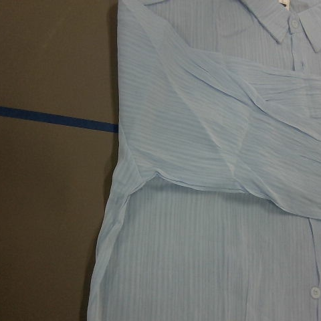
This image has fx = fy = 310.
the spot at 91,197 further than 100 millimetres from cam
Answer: Yep
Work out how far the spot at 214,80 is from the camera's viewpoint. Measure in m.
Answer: Approx. 0.388 metres
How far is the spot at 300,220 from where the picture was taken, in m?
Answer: Approx. 0.375 metres
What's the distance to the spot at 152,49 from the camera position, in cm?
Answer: Approx. 37.2 centimetres
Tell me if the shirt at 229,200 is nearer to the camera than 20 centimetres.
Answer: Nope
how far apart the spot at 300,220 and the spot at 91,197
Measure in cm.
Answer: Approx. 24.9 centimetres
